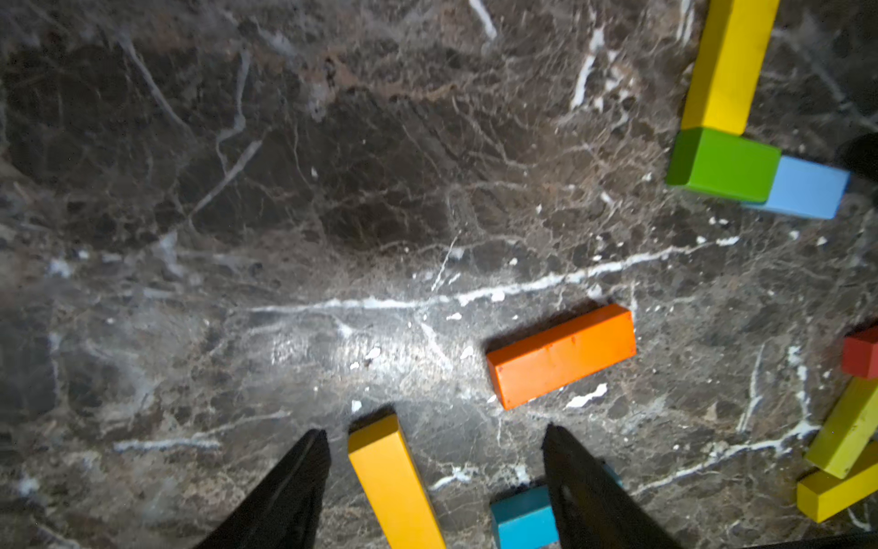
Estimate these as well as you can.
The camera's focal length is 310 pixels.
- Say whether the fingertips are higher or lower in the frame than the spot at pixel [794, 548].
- higher
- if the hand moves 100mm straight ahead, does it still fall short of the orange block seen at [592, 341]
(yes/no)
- no
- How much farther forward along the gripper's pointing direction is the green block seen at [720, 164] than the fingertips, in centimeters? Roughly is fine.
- approximately 12cm
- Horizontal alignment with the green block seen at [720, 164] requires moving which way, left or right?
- right
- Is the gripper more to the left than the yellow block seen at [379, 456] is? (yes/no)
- no
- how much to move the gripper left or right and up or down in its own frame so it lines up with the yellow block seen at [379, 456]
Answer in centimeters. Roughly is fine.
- left by 3cm, then down by 7cm
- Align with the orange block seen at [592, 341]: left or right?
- right
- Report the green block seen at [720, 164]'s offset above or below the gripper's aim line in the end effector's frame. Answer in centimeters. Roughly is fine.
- up by 6cm
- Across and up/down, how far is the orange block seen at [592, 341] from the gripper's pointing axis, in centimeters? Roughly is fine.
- right by 9cm, then down by 3cm
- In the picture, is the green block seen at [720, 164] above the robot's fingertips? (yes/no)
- yes
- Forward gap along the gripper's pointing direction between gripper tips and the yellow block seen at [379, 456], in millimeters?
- approximately 43mm
